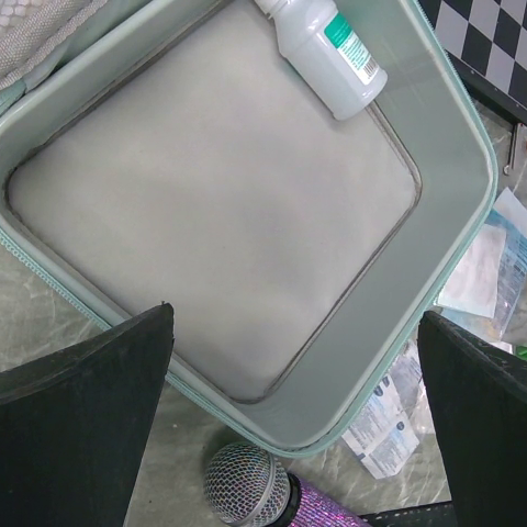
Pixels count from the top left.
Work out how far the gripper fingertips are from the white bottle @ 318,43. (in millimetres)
200
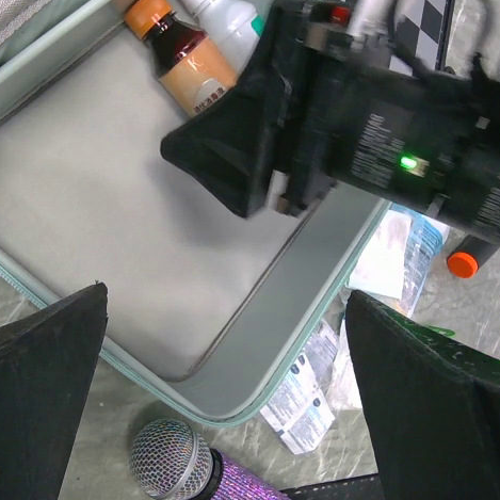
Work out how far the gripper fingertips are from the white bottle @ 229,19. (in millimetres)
217
